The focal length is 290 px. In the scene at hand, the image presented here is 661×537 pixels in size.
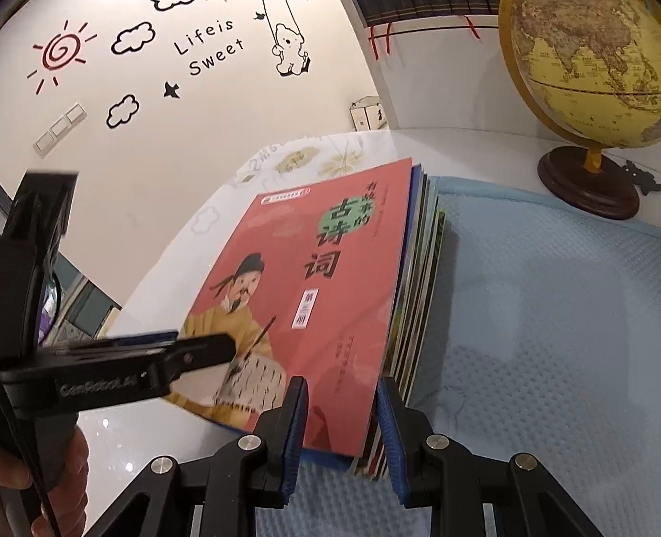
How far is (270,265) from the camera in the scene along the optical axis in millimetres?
213

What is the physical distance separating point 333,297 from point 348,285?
1.0cm

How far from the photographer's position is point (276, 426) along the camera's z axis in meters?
0.08

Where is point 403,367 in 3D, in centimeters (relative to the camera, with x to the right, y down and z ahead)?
(3.8, 5.1, 14.5)

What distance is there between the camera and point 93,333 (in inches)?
41.48

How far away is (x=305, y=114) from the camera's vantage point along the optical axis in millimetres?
1842

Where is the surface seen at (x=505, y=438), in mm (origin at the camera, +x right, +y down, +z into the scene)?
(101, 93, 126)

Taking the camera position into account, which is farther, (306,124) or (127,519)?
(306,124)

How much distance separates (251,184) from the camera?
0.51 metres

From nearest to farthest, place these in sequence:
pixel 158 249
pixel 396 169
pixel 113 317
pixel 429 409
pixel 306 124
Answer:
pixel 429 409, pixel 396 169, pixel 113 317, pixel 158 249, pixel 306 124

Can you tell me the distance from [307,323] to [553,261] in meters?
0.20

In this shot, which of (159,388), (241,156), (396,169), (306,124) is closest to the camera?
(159,388)

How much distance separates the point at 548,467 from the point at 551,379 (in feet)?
0.18

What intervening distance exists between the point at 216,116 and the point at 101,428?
58.85 inches

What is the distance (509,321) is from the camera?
0.17 meters

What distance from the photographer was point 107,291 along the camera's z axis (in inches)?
41.20

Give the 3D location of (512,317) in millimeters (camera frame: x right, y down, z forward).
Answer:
(125, 30, 174)

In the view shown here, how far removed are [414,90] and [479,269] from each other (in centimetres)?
33.1

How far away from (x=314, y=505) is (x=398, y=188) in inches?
8.68

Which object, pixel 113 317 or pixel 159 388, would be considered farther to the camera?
pixel 113 317

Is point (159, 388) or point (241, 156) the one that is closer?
point (159, 388)

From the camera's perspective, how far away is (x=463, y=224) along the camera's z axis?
247 mm

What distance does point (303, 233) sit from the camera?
220 mm
